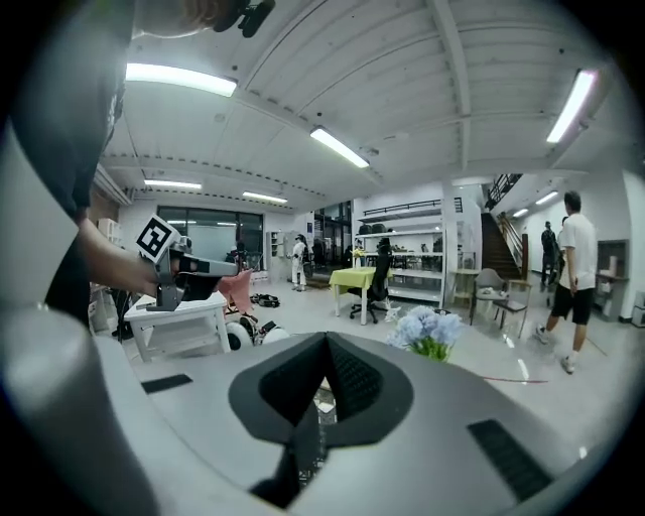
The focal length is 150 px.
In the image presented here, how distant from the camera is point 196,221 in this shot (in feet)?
12.465

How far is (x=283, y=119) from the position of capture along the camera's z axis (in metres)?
1.368

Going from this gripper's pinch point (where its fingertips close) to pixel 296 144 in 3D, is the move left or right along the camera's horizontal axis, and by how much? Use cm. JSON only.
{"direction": "left", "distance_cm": 47.5}

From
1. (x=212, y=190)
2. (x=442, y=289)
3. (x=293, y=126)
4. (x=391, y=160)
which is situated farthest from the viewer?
(x=212, y=190)

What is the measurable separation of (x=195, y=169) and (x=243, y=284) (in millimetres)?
2518

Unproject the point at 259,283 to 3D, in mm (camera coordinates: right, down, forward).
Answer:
(-2250, 824, 4842)

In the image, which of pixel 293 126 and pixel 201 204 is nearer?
pixel 293 126

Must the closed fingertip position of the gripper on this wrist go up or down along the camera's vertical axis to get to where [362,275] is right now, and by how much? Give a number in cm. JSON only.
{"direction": "down", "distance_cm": 16.4}

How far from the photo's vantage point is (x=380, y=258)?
208.1cm

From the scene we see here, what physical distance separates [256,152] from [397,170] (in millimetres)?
2859

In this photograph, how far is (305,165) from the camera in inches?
109.52

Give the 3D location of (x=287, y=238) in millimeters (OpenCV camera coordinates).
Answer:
(-1379, -741, 5292)

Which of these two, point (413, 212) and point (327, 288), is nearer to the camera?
point (413, 212)

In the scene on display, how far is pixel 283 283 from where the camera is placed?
4.814 meters

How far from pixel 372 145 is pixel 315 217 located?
3948 mm

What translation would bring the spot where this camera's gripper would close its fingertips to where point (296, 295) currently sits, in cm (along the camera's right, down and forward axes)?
(-70.3, 82.2, 343.9)

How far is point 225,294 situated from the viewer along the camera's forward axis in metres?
1.626

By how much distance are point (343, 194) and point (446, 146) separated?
275.6cm

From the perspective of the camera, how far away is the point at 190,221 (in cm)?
368.2

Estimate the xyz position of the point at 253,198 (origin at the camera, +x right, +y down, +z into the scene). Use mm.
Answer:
(-2300, -1927, 4344)

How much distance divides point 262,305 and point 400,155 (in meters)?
3.911

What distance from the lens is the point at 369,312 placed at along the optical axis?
2.394 metres

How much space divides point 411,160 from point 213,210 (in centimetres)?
561.3

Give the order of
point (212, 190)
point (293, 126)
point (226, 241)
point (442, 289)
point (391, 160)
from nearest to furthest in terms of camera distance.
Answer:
point (293, 126) → point (442, 289) → point (391, 160) → point (212, 190) → point (226, 241)

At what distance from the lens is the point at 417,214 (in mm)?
2666

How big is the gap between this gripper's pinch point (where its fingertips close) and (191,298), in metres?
0.296
